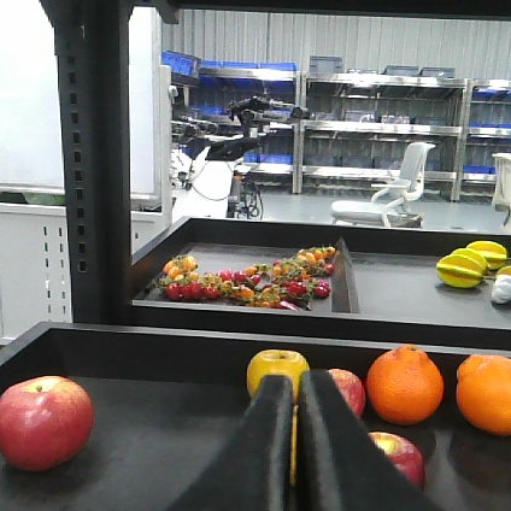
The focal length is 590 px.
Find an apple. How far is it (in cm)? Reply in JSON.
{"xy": [42, 416], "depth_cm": 57.6}
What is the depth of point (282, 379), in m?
0.118
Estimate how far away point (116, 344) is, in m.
0.814
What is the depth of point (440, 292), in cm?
126.3
